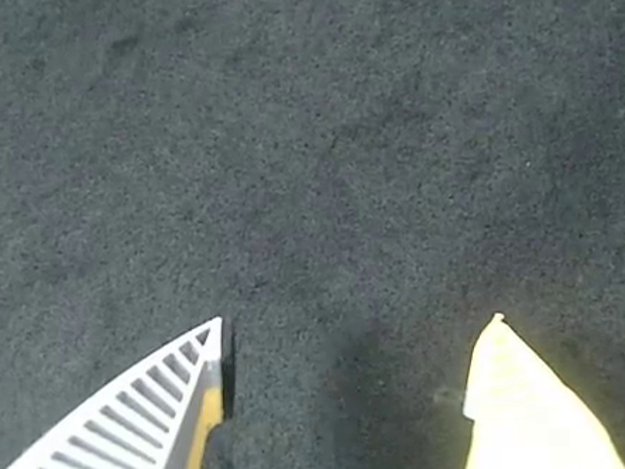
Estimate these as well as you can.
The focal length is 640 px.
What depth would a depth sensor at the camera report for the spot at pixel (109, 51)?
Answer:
17.6 cm
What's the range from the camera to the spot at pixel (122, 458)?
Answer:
9.0 cm
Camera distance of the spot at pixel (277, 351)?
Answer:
15.7 cm
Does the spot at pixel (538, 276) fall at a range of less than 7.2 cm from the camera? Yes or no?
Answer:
no
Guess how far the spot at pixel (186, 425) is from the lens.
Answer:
10.1 cm
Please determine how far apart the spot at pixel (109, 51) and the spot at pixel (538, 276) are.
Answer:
12.7 cm
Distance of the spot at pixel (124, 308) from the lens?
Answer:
16.3 cm
